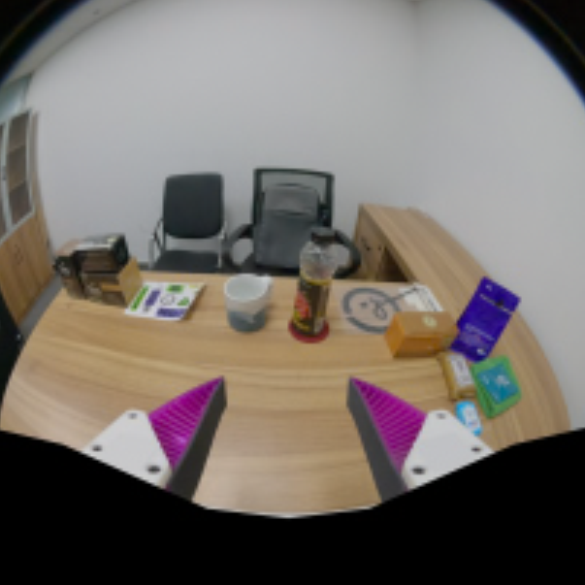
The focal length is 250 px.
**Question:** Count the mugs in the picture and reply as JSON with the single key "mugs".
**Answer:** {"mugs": 1}

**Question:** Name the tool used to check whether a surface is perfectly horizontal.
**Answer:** A spirit level

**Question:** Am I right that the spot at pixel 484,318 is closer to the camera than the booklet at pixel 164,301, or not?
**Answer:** yep

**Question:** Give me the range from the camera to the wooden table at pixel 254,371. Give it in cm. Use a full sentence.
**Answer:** The depth of the wooden table at pixel 254,371 is 45.8 cm.

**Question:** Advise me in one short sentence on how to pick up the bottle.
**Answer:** Grip it firmly around the middle of its body and lift it straight up, keeping it upright.

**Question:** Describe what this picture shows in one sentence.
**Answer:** A gripper with two magenta-lined fingers faces a wooden desk holding assorted household items and packets, with dark chairs and a plain wall behind it.

